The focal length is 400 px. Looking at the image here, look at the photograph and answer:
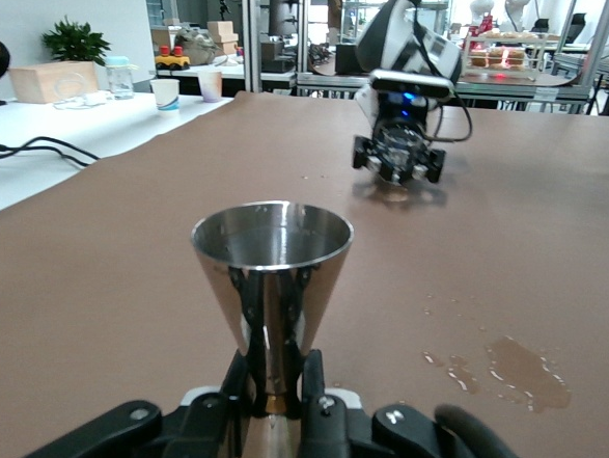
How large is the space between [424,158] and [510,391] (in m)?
0.360

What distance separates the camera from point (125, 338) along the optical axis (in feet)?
0.988

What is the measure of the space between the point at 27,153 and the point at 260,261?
78.0 centimetres

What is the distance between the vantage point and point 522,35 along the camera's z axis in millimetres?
1817

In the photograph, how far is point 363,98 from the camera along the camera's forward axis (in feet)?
1.860

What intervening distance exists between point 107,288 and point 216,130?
57.9 centimetres

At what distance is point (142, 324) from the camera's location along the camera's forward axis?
315 mm

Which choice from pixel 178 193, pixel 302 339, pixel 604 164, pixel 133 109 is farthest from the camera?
pixel 133 109

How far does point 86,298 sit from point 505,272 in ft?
1.274

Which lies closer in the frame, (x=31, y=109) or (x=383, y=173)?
(x=383, y=173)

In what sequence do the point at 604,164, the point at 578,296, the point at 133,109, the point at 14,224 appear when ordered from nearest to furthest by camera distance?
the point at 578,296
the point at 14,224
the point at 604,164
the point at 133,109

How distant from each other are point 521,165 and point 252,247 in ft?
2.288

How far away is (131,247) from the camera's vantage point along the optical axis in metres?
0.420

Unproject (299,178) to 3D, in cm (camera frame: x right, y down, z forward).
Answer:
(-0.8, -7.8, 61.6)

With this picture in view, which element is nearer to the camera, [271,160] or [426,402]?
[426,402]

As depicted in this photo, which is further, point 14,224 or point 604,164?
point 604,164

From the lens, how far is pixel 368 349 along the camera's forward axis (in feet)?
0.974

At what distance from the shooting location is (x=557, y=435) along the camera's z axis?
236 millimetres

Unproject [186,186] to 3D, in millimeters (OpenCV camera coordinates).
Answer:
(-170, -61, 576)

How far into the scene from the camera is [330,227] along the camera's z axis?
0.128 meters

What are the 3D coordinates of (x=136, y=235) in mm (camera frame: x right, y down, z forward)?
(-187, 7, 446)

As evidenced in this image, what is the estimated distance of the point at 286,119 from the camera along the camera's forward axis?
96.5 centimetres

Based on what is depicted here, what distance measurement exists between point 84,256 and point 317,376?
35.0 centimetres
